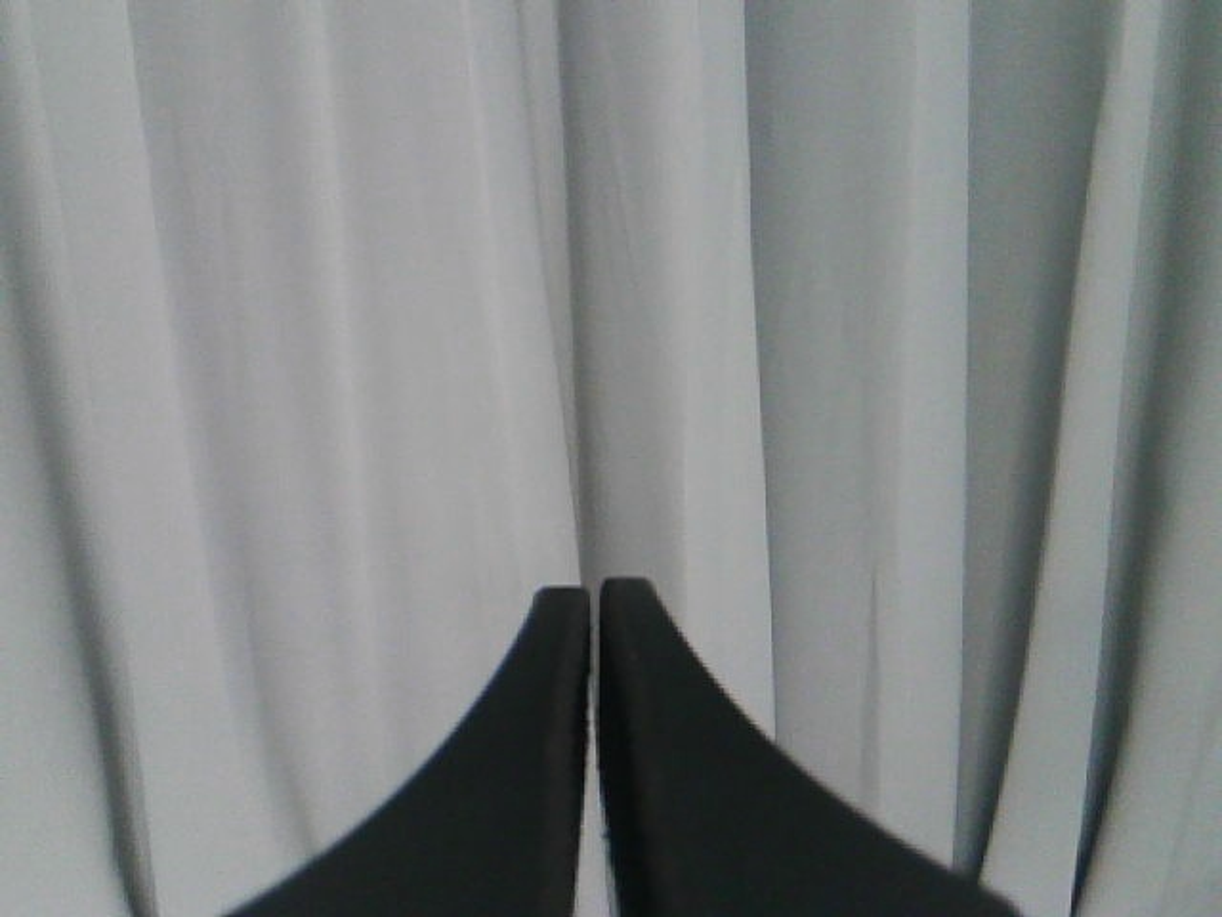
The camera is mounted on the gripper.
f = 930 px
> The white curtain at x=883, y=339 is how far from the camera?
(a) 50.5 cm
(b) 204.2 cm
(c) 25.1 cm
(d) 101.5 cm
a
